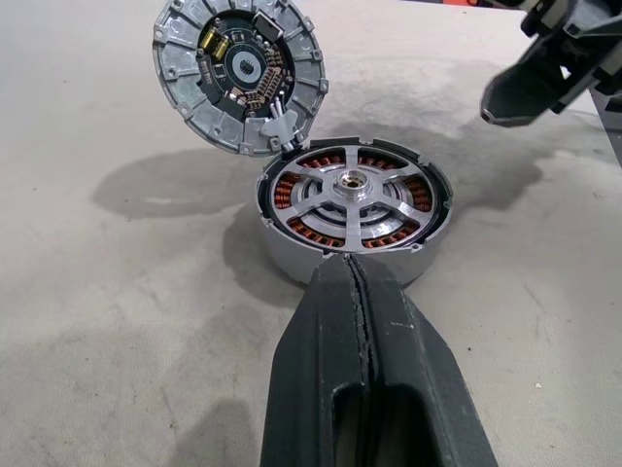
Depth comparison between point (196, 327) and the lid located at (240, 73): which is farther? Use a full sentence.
Measured from the camera, the farther of point (196, 327) and the lid located at (240, 73) is the lid located at (240, 73).

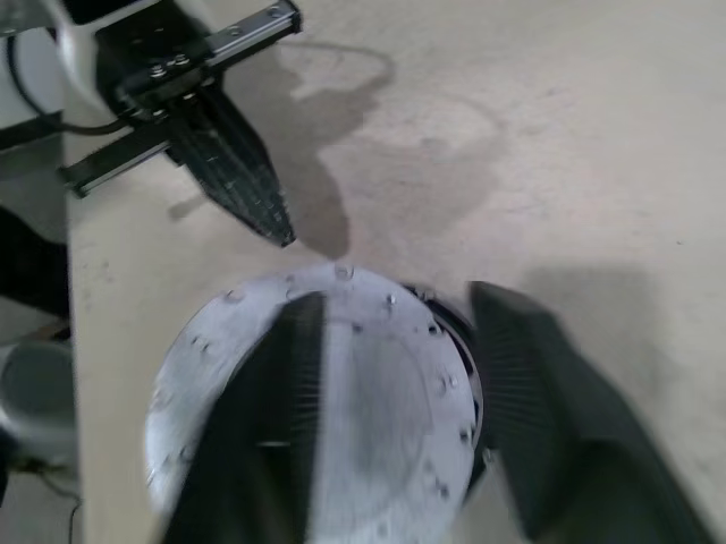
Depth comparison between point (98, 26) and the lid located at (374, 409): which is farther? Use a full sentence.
Measured from the camera, the farther of point (98, 26) and the lid located at (374, 409) is point (98, 26).

